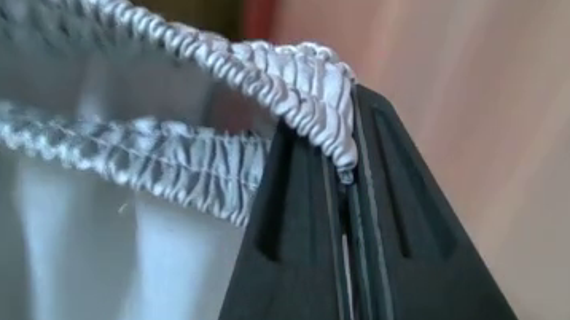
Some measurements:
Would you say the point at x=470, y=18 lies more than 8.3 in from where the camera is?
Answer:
yes
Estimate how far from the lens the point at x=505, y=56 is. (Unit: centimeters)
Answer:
44.0 cm
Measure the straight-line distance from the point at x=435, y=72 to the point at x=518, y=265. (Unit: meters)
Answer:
0.224 m
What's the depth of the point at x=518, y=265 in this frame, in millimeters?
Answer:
535 mm
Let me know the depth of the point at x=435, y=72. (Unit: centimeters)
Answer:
48.4 cm
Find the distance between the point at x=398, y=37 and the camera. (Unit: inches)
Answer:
19.0 in
